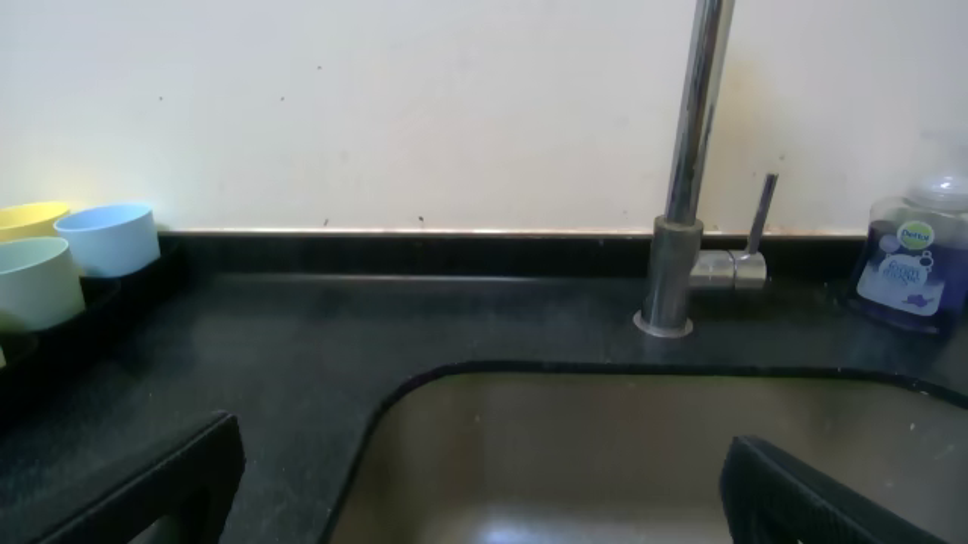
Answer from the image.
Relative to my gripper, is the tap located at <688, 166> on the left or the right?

right

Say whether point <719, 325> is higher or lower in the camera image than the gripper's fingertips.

higher

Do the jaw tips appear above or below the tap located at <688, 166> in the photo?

below

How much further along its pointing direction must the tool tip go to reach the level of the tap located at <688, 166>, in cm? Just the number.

28.2

